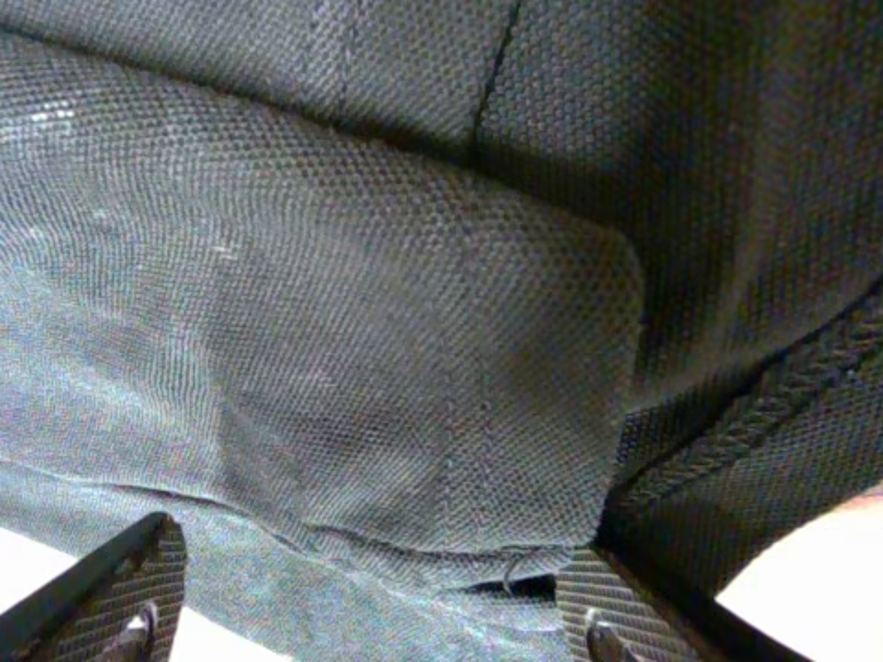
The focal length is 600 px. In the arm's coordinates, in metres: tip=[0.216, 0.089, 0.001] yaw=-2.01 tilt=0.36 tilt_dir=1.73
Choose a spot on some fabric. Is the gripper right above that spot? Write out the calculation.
Fabric: at (357, 302)
Going straight down, the gripper lands at: (368, 547)
Error right in the picture ~ -0.003 m
Error up in the picture ~ 0.044 m
Picture right, in the arm's axes = (cos(yaw), sin(yaw)) = (cos(-2.01), sin(-2.01)) = (-0.425, -0.905)
Picture up, in the arm's axes = (-sin(yaw), cos(yaw)) = (0.905, -0.425)
Move = error right * picture right + error up * picture up = -0.003 * (-0.425, -0.905) + 0.044 * (0.905, -0.425) = (0.041, -0.016) m
New position = tip + move = (0.216, 0.089) + (0.041, -0.016) = (0.257, 0.073) m
Distance to move = sqrt(0.041**2 + (-0.016)**2) = 0.044 m
Lined up (within 0.02 m)? 0.044 >= 0.02, so no
